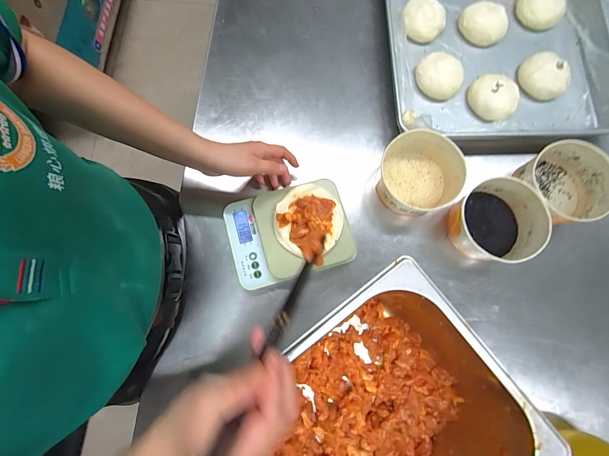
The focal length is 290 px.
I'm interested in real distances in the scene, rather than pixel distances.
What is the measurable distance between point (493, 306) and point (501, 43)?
0.515 metres

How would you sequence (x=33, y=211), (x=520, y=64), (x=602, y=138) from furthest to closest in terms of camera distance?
(x=520, y=64) → (x=602, y=138) → (x=33, y=211)

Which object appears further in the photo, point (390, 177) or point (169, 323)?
point (390, 177)

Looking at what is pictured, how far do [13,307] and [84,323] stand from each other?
0.050 m

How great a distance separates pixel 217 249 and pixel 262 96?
0.976 feet

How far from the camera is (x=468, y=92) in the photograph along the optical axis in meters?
0.536

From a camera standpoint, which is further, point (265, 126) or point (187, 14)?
point (187, 14)

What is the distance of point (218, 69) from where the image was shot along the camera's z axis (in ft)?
1.815

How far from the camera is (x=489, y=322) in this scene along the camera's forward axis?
47.4 cm

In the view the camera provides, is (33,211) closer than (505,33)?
Yes

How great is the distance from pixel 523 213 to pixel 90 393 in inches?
24.23

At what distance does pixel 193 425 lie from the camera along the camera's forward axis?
0.225m

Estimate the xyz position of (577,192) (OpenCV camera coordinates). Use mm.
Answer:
(483, -62, 512)

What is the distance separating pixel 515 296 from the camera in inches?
19.15

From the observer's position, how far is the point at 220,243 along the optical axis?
488 mm

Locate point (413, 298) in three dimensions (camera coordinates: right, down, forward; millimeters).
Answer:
(135, 87, 356)

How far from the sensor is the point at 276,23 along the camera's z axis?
1.937 ft

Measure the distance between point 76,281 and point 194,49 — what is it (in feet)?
6.011

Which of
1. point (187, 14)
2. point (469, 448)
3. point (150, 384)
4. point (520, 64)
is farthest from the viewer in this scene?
point (187, 14)

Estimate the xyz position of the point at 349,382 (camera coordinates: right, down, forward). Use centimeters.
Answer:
(7.0, 24.1, 45.2)

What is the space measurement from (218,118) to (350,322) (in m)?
0.430

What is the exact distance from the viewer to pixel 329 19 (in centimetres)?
58.1

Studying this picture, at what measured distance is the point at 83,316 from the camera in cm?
21.3
